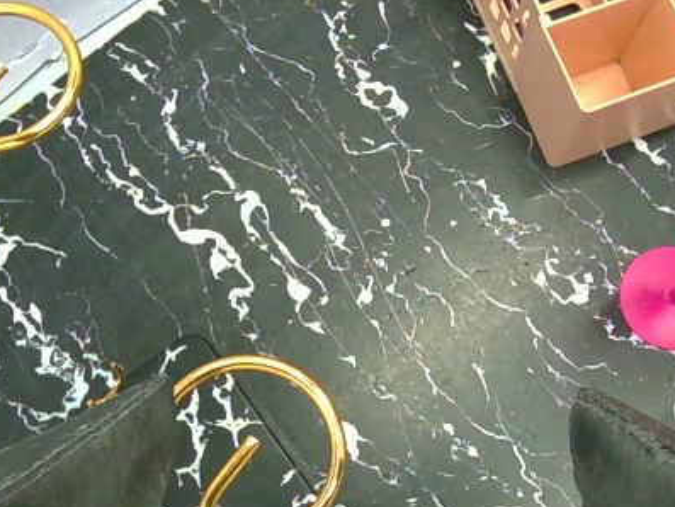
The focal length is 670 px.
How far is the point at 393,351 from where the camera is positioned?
1.518 feet

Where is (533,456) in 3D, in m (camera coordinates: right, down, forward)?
(0.133, 0.138, 0.435)

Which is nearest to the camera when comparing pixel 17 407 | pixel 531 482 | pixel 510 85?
pixel 531 482

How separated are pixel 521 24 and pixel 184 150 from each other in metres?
0.257

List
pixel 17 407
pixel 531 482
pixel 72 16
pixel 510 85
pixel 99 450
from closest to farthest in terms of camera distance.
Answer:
pixel 99 450 → pixel 531 482 → pixel 17 407 → pixel 510 85 → pixel 72 16

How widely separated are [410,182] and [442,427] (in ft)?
0.584

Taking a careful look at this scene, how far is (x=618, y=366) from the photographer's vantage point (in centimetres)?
44.6

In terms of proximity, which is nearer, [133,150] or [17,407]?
[17,407]

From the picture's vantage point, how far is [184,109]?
525mm

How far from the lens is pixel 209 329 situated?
0.479m

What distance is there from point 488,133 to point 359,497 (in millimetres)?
278

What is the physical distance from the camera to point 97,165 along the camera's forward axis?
1.702 ft

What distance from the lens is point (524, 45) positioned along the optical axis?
46.0 cm

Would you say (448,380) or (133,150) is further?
(133,150)

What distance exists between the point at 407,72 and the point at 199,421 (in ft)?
0.976

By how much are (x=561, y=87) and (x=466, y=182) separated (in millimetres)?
99

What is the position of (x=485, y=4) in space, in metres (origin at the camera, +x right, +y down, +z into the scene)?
(0.111, -0.184, 0.507)

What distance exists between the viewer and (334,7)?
21.15 inches

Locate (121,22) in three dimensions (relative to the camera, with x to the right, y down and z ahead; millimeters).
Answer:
(-168, -179, 549)

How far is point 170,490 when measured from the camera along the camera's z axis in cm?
43.1

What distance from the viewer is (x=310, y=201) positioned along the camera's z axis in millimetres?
497

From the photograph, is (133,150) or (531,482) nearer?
(531,482)

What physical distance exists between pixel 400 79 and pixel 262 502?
1.057 feet
